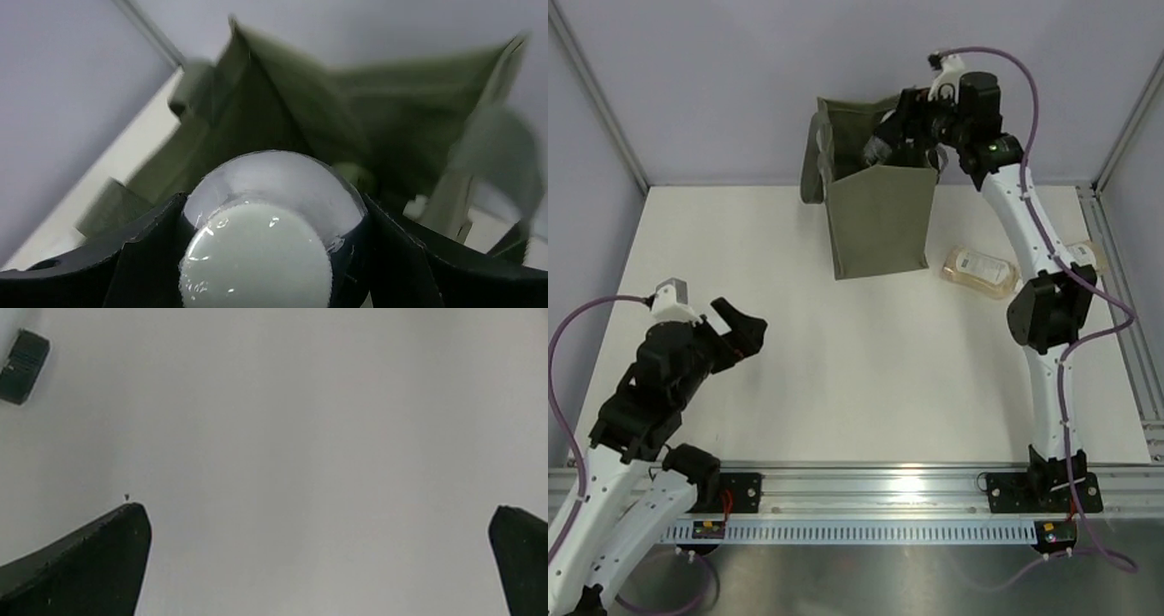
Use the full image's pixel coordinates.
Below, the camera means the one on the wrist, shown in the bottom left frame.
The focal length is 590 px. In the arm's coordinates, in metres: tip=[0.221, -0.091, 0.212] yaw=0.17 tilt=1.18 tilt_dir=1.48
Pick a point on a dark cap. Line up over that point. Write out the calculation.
Dark cap: at (21, 368)
Spot straight below the gripper: (126, 558)
Offset right in the picture ≈ -0.064 m
Offset up in the picture ≈ 0.084 m
Picture right, in the arm's axes = (cos(yaw), sin(yaw)) = (cos(0.17), sin(0.17)) = (0.986, 0.169)
Picture up, in the arm's axes = (-sin(yaw), cos(yaw)) = (-0.169, 0.986)
Move = offset right × picture right + offset up × picture up = -0.064 × (0.986, 0.169) + 0.084 × (-0.169, 0.986) = (-0.077, 0.072) m
Goal = tip + move = (0.221, -0.091) + (-0.077, 0.072) = (0.144, -0.019) m
Distance to move = √((-0.077)² + 0.072²) = 0.105 m
Lined up before moving (within 0.02 m)? 0.105 ≥ 0.02, so no
